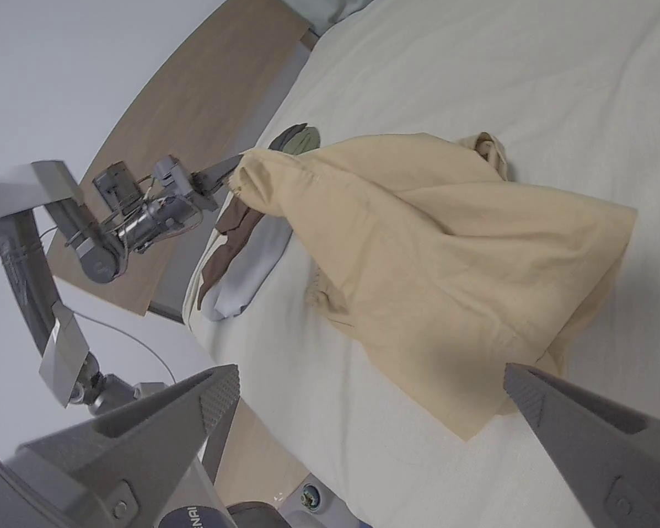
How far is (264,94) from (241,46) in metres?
0.241

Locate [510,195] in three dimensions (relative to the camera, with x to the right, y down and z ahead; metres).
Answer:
(0.123, -0.045, 0.168)

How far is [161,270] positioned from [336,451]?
0.912 m

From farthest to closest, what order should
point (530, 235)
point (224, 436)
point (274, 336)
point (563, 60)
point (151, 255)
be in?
point (224, 436), point (151, 255), point (274, 336), point (563, 60), point (530, 235)

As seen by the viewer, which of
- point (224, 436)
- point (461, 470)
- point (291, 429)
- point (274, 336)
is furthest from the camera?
point (224, 436)

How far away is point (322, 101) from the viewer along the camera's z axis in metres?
0.727

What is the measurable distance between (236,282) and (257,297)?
6.5cm

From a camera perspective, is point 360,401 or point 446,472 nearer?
point 446,472

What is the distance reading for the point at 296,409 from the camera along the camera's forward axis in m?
0.364

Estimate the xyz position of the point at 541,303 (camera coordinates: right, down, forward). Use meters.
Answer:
(0.129, 0.028, 0.148)

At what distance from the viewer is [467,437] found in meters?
0.175

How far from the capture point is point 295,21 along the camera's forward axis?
1.114 meters

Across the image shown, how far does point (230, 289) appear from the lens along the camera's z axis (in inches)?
23.10

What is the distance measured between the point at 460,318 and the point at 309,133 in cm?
58.4

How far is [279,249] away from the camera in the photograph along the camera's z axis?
55.4 cm

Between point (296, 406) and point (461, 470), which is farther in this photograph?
point (296, 406)

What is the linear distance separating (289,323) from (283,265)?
0.125 m

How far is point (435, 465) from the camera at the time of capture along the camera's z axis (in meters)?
0.207

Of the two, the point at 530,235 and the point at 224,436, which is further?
the point at 224,436

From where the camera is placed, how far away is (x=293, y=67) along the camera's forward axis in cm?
119.0

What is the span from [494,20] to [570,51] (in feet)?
0.649

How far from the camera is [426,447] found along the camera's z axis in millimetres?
220

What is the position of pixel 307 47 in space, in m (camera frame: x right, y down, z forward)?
(-0.148, -1.091, 1.221)
